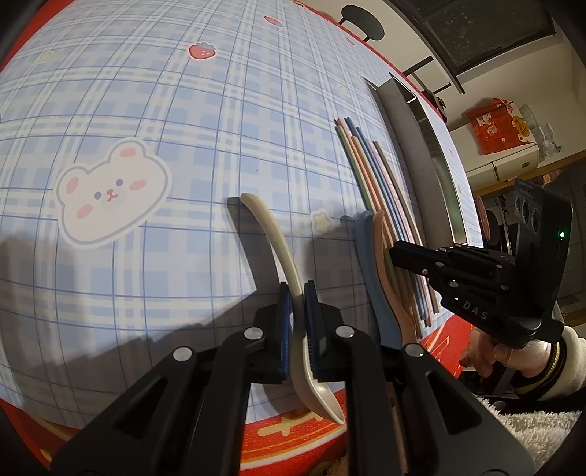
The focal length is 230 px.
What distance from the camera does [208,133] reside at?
0.12 m

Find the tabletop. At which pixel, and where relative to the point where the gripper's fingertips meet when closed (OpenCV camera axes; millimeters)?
(183, 110), offset (-70, -114, -15)

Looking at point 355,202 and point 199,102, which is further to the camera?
point 355,202

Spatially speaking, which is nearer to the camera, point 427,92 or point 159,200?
point 159,200

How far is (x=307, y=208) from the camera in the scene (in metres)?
0.15

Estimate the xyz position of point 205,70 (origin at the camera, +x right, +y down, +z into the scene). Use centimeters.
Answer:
(-6.8, -12.7, 13.0)

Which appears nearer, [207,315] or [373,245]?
[207,315]

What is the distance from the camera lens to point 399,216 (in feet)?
0.70

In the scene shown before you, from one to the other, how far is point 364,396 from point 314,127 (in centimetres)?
19.0

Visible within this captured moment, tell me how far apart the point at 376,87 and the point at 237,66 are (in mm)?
267

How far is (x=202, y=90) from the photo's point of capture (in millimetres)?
126

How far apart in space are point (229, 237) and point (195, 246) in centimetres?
2.0

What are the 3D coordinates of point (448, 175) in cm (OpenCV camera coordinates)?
(24.6, -9.4, 28.7)

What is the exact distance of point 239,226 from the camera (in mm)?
123

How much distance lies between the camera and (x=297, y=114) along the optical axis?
17.2cm

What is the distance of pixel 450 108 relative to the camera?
140.1cm

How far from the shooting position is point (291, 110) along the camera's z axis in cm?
17.0

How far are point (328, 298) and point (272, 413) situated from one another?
8.5 centimetres
